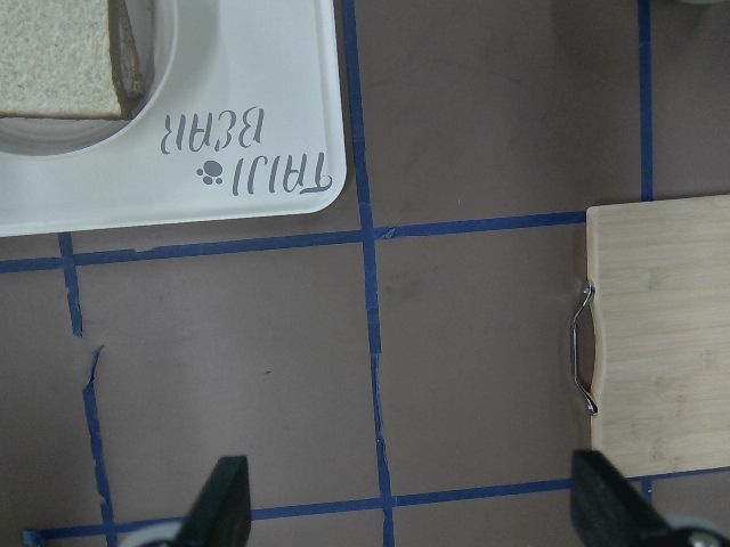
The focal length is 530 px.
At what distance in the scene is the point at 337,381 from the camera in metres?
0.455

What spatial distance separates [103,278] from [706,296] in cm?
50.1

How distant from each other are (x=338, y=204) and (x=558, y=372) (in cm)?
23.9

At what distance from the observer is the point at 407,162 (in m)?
0.433

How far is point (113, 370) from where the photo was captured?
444 millimetres

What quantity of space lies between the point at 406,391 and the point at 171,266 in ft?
0.735

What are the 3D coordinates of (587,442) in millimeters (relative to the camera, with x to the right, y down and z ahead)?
(197, 151, 473)

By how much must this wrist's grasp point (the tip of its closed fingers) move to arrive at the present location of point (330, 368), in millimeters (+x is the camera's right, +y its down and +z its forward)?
(-44, 24, 293)

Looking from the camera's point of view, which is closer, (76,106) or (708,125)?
(76,106)

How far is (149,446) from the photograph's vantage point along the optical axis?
45.4cm

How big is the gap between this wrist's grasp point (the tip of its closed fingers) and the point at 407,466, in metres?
0.330

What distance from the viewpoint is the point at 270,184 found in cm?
42.8

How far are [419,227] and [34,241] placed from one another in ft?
1.026

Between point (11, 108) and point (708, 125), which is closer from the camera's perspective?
point (11, 108)

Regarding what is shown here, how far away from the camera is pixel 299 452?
462mm

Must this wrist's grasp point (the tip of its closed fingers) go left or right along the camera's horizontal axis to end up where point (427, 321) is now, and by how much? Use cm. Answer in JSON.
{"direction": "right", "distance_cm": 3.9}

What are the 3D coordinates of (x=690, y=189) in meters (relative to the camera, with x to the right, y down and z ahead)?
(0.272, -0.071, 0.445)

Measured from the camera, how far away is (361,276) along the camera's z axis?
17.48 inches

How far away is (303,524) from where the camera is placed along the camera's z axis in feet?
1.549

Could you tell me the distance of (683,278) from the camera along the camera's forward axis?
1.447ft

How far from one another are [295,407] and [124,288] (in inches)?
6.82

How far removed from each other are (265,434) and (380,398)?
0.342 ft

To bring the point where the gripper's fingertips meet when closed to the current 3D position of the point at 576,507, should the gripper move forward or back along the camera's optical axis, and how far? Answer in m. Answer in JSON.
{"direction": "back", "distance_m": 0.018}

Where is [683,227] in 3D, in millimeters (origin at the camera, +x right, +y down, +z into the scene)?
(261, -38, 437)
